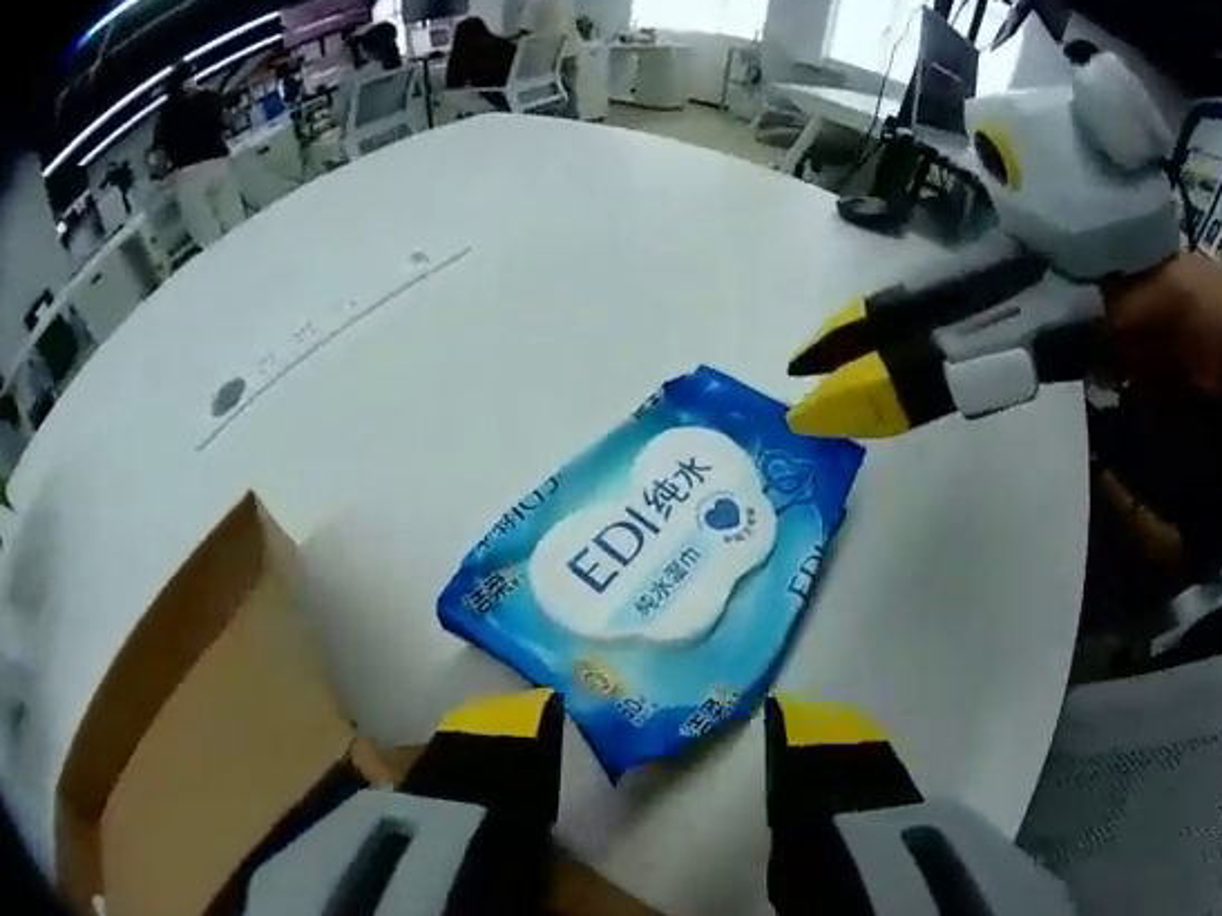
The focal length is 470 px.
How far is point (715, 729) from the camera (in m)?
0.18
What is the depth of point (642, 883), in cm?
13.6
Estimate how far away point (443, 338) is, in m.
0.29
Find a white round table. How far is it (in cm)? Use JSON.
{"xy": [488, 302], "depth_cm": 32.0}
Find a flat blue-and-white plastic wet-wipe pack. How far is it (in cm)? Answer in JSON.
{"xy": [660, 557], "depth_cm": 17.8}
